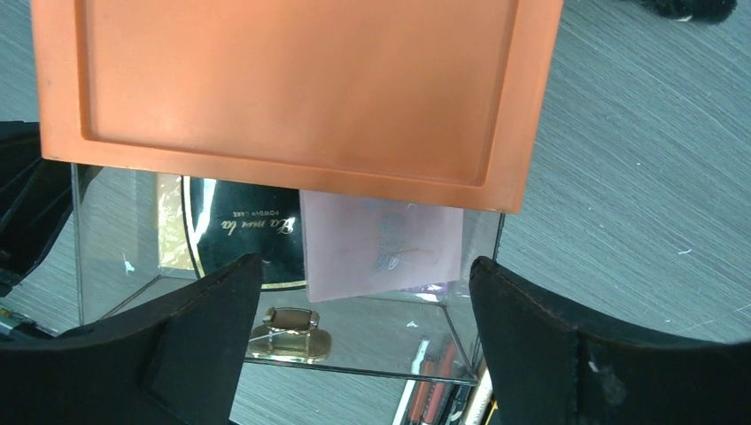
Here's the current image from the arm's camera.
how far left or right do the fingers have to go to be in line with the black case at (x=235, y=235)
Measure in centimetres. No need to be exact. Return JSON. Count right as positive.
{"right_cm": -6}
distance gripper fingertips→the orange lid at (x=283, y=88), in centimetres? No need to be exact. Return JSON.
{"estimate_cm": 7}
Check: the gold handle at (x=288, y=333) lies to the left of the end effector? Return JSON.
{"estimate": true}
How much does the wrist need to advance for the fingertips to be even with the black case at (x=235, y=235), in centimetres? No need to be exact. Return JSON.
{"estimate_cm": 2}
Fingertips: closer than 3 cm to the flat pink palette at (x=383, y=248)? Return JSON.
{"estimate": true}
